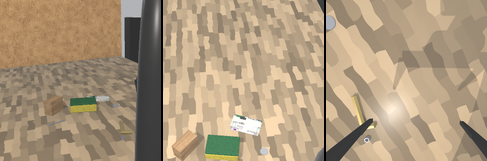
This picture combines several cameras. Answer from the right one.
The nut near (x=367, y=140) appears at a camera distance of 18.0 centimeters.
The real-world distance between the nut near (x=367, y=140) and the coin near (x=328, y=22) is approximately 22.1 centimeters.
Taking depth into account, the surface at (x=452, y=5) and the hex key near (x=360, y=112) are 24.3 centimeters apart.
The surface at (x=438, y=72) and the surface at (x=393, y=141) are 16.2 centimeters apart.
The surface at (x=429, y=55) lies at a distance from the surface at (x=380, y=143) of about 19.7 centimeters.
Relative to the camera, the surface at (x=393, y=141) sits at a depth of 17.6 centimeters.
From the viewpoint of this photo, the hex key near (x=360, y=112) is 16.9 centimeters away.
